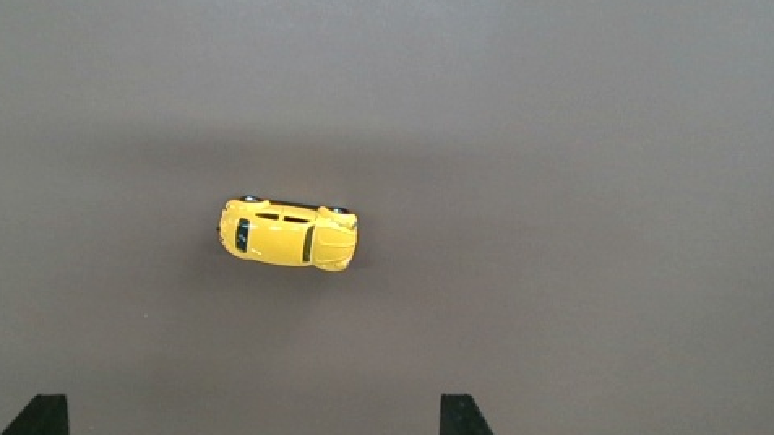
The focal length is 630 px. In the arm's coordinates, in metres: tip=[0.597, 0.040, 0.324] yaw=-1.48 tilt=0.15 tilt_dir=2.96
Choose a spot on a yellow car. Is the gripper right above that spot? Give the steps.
Yellow car: pixel (263, 231)
Where the gripper would land: (298, 152)
Offset right in the picture: about -0.026 m
Offset up in the picture: about -0.051 m
Picture right, in the arm's axes = (cos(yaw), sin(yaw)) = (cos(-1.48), sin(-1.48)) = (0.091, -0.996)
Picture up, in the arm's axes = (-sin(yaw), cos(yaw)) = (0.996, 0.091)
Move = offset right * picture right + offset up * picture up = -0.026 * (0.091, -0.996) + (-0.051) * (0.996, 0.091) = (-0.053, 0.021) m
Goal = tip + move = (0.597, 0.040) + (-0.053, 0.021) = (0.544, 0.061) m
Length of the move = sqrt((-0.053)^2 + 0.021^2) = 0.057 m
Lined up (within 0.02 m)? 0.057 >= 0.02, so no
